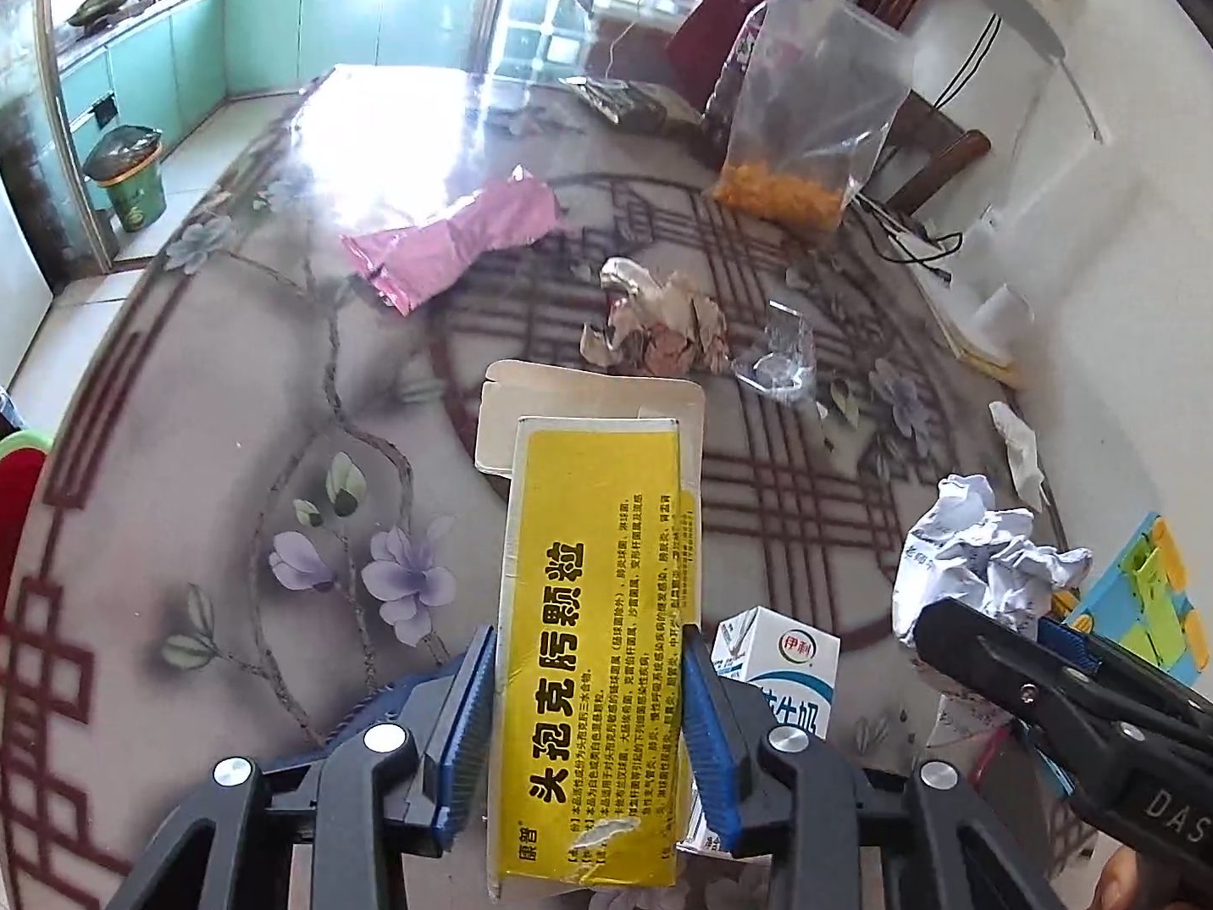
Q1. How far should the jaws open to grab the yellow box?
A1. It measures about 3.9 centimetres.

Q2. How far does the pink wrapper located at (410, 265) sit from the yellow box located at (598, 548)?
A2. My estimate is 24.2 centimetres.

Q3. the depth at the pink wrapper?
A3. It's roughly 26.8 centimetres from the lens.

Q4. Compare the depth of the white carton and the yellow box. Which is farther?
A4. the white carton

